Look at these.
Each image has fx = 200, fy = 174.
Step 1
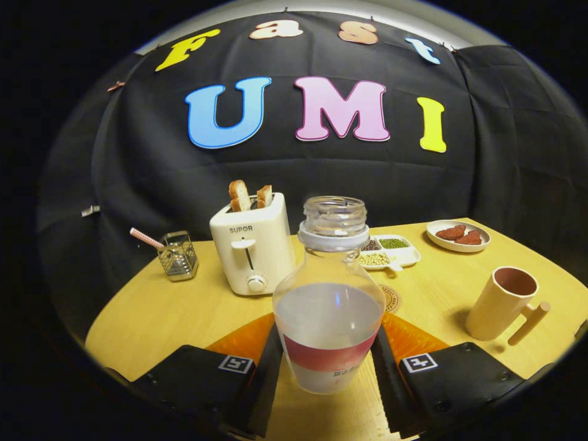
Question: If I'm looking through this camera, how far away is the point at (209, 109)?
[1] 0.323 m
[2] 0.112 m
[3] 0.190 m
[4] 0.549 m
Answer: [4] 0.549 m

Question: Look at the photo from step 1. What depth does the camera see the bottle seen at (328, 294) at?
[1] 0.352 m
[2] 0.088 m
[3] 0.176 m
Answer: [2] 0.088 m

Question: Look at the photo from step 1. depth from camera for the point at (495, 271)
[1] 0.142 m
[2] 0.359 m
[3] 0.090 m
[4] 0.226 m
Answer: [1] 0.142 m

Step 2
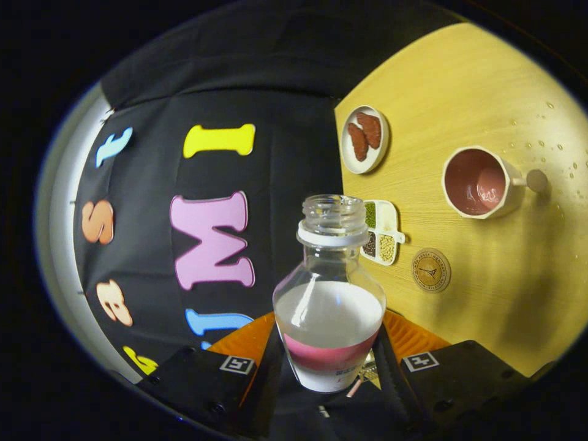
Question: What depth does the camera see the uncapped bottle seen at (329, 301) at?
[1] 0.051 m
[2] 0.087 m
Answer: [2] 0.087 m

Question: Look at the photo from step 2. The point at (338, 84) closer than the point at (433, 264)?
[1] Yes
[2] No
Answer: [2] No

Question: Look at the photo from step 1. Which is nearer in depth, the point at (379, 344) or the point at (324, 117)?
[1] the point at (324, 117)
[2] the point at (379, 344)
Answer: [2] the point at (379, 344)

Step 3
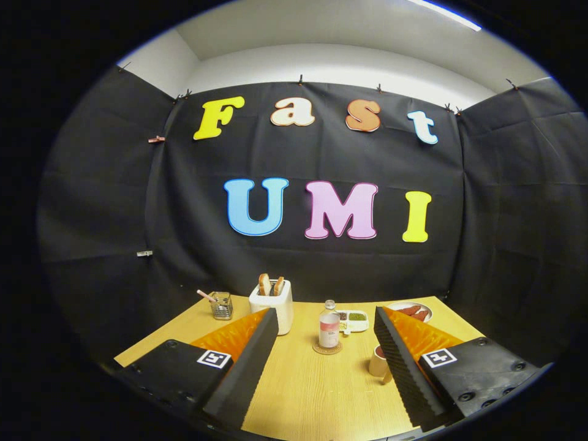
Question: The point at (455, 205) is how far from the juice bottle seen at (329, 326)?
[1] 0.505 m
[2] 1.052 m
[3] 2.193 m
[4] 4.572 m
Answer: [2] 1.052 m

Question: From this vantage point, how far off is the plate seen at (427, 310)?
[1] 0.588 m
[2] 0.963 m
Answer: [1] 0.588 m

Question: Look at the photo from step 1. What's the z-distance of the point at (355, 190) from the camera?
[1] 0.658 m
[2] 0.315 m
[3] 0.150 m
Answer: [1] 0.658 m

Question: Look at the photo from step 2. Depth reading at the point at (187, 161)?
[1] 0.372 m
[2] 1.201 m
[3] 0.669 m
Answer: [3] 0.669 m

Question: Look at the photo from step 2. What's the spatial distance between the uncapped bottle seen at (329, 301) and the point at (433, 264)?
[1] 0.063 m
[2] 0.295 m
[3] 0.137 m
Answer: [2] 0.295 m

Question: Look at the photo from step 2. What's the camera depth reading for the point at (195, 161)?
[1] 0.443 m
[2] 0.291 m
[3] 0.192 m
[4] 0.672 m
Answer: [4] 0.672 m

